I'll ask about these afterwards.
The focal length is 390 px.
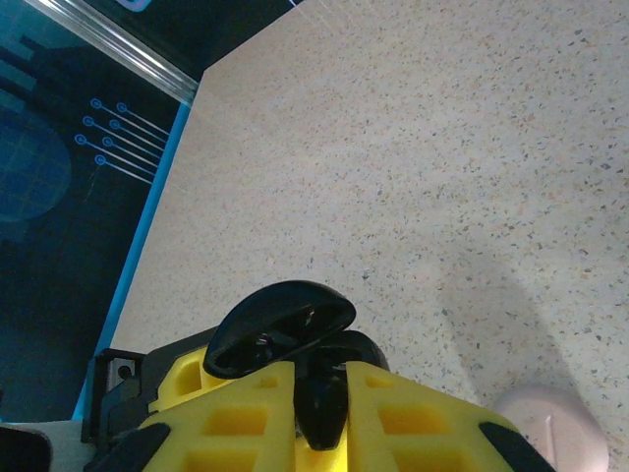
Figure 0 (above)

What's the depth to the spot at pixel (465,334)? I'd say 23.4cm.
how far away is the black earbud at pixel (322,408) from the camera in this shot The depth is 8.6cm.
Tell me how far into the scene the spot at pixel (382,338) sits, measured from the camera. About 27.2cm.
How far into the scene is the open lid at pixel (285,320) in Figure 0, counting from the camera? It's roughly 10.8cm from the lens.
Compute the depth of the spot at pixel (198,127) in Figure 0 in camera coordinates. Somewhere near 65.9cm.
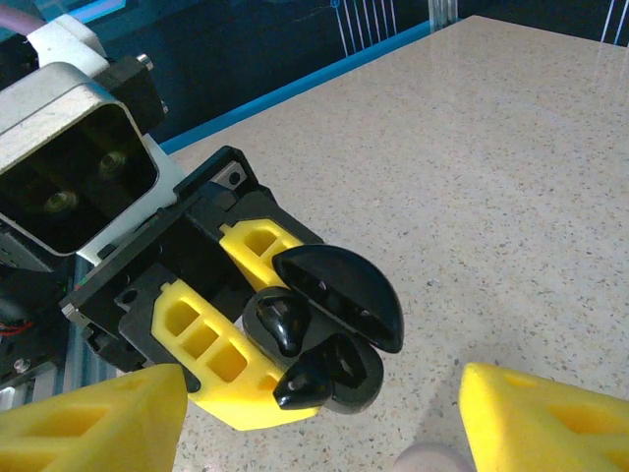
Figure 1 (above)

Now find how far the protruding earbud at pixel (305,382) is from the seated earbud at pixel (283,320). Around 2.2cm.
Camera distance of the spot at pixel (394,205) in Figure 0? Depth: 30.8cm.
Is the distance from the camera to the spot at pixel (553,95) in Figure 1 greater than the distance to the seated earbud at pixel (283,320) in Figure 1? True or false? True
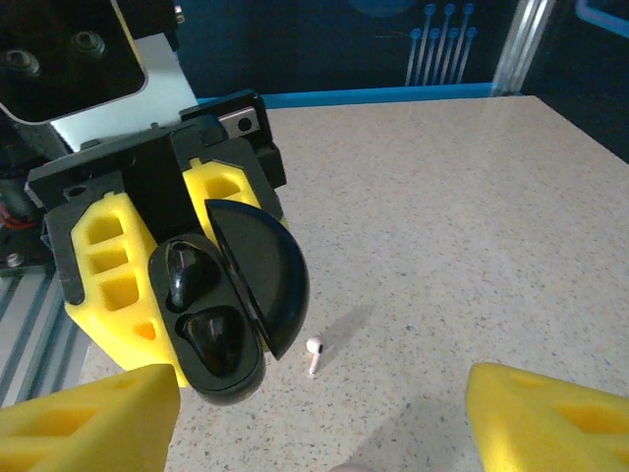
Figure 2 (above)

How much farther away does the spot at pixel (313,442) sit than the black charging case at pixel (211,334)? Around 18.4cm, I think.
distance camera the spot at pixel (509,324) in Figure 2 Approximately 35.5cm.
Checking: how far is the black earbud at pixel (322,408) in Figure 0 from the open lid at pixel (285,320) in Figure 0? Estimated: 2.9cm.
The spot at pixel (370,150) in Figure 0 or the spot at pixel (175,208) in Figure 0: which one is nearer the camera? It's the spot at pixel (370,150) in Figure 0.
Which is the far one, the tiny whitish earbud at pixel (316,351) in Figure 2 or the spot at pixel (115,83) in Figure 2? The more distant is the tiny whitish earbud at pixel (316,351) in Figure 2.
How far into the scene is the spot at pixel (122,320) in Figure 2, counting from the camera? The spot at pixel (122,320) in Figure 2 sits about 10.6cm away.
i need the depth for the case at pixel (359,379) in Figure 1 It's about 10.9cm away.
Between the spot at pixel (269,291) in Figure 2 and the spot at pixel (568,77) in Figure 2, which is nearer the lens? The spot at pixel (269,291) in Figure 2.
